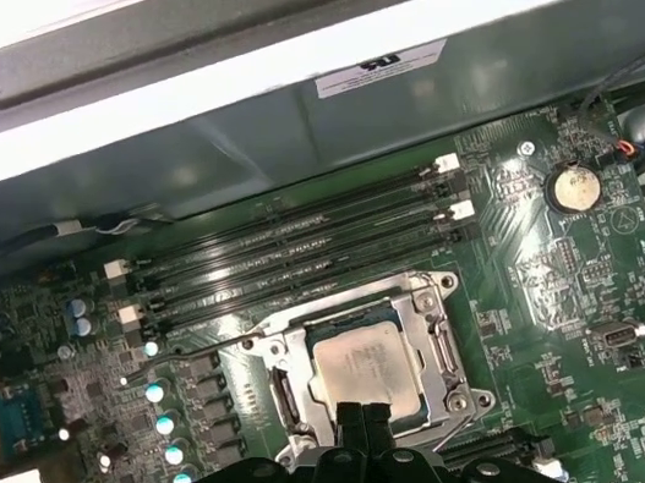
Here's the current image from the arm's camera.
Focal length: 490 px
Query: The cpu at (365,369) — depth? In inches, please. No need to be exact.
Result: 8in
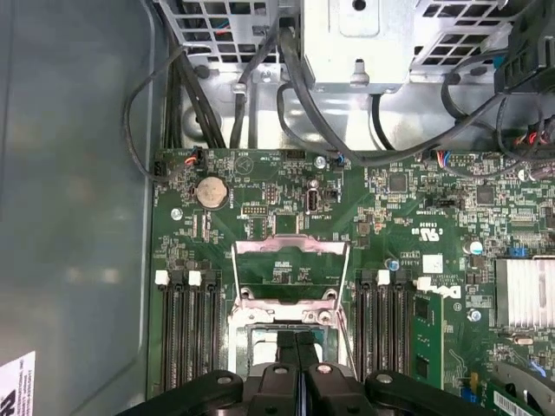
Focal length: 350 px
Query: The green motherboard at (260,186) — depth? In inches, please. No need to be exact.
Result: 9in
